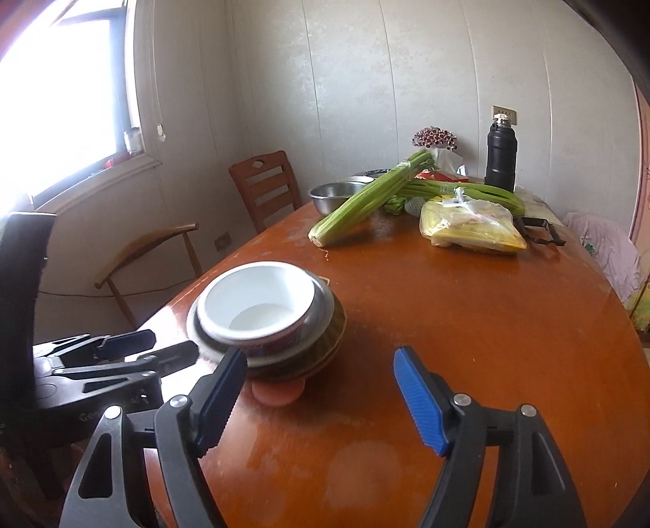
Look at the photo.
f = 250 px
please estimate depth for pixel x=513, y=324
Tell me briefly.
Along the camera's viewing axis, pixel x=513, y=324 is 25.2 centimeters out.
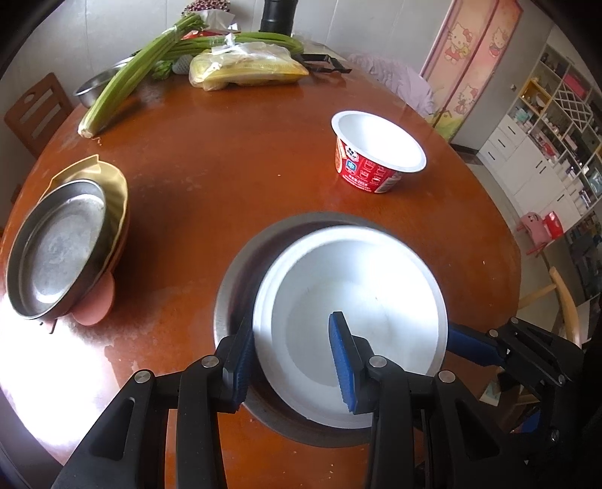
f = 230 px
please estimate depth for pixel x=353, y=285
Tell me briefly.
Along the camera's viewing axis, pixel x=353, y=285 is 14.7 centimeters out.
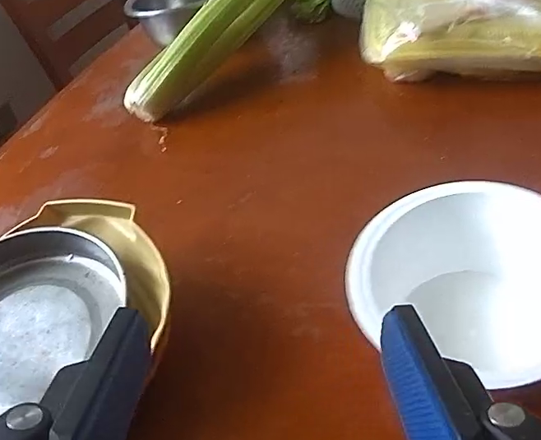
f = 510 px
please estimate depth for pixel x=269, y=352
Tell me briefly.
Along the camera's viewing axis, pixel x=269, y=352 is 24.7 centimeters out.
